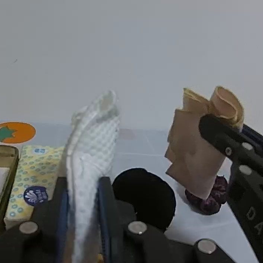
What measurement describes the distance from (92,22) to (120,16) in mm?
56

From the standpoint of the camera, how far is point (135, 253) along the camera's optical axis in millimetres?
72

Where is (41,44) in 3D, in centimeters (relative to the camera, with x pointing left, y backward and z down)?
(16.1, -37.8, -16.3)

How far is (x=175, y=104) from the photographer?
1.676 ft

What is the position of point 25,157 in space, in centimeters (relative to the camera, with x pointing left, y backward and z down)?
(10.7, -21.4, 2.7)

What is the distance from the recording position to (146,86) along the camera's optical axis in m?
0.472

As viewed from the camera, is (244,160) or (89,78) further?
(89,78)

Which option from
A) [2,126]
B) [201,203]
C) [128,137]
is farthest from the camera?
[128,137]

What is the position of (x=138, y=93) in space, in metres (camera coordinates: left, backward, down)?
(-0.015, -0.473, -0.079)

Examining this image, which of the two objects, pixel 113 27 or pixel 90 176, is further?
pixel 113 27

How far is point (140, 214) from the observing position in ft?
0.668

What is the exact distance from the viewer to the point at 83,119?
12.9 centimetres

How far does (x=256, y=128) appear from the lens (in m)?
0.623

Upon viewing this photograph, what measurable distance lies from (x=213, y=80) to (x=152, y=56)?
6.64 inches

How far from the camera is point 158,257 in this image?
0.213 feet

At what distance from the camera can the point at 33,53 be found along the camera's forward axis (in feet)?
1.249

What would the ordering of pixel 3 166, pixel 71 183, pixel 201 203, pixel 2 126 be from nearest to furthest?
pixel 71 183
pixel 3 166
pixel 201 203
pixel 2 126

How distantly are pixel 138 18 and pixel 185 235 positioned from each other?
377mm

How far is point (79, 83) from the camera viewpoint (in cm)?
43.0

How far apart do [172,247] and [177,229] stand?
0.578 feet

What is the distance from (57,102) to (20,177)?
0.275m

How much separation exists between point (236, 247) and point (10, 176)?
0.249 m

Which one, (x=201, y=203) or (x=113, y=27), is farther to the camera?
(x=113, y=27)
